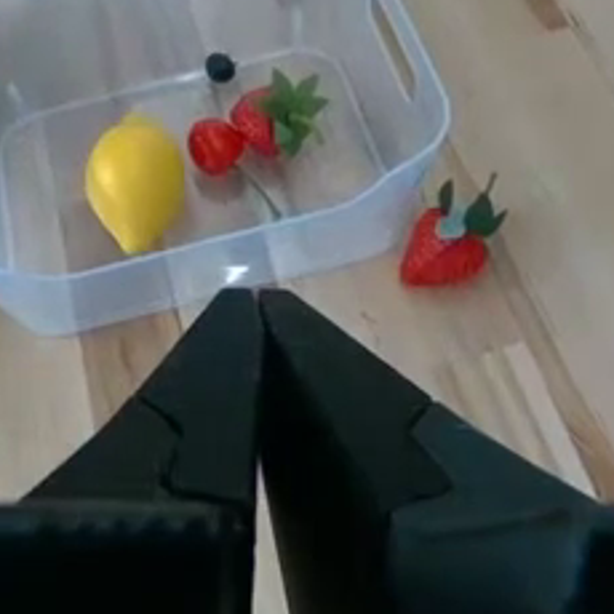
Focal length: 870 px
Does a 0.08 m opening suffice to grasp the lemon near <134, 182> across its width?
yes

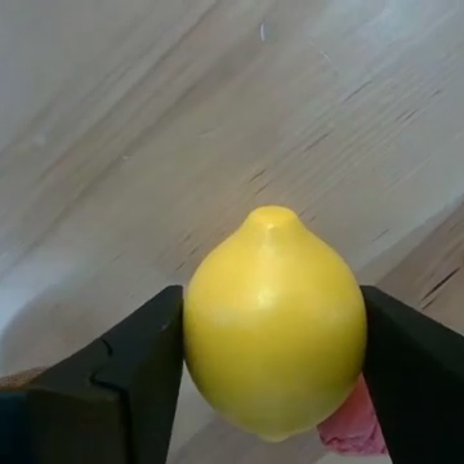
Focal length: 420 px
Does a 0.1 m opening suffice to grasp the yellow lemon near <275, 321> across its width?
yes

